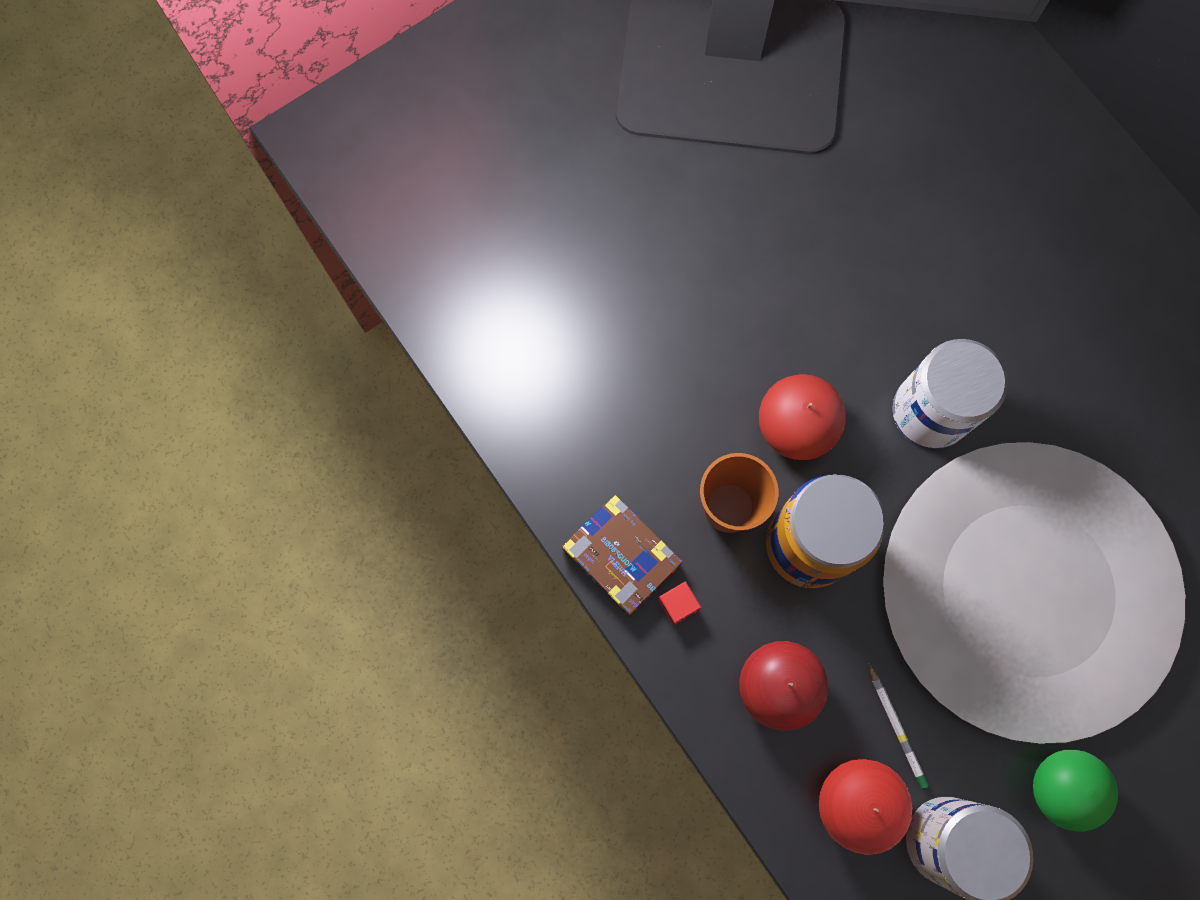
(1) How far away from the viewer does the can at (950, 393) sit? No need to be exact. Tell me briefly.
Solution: It's roughly 1002 millimetres from the lens.
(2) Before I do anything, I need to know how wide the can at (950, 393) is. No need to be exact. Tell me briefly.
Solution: 69 millimetres
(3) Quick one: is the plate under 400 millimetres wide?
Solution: Yes.
